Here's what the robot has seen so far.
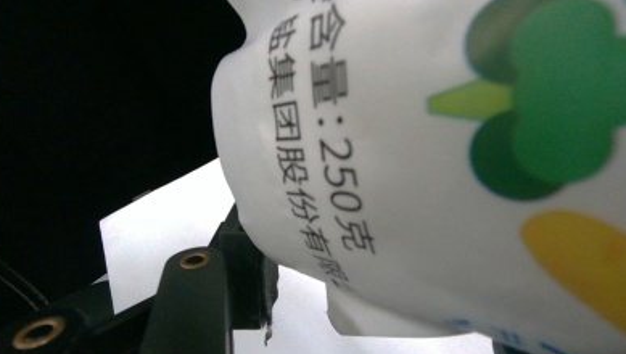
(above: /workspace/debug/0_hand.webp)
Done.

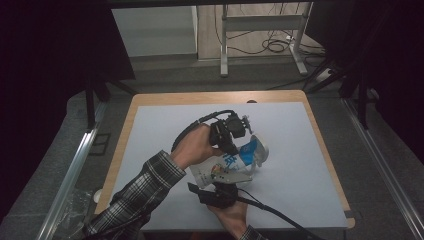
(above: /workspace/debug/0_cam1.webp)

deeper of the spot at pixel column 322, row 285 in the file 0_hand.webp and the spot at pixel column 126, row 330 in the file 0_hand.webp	The spot at pixel column 322, row 285 in the file 0_hand.webp.
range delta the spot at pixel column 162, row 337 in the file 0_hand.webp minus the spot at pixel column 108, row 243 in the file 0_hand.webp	-24.6cm.
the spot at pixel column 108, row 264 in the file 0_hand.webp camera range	28.2cm.
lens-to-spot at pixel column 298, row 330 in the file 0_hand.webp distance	17.9cm.
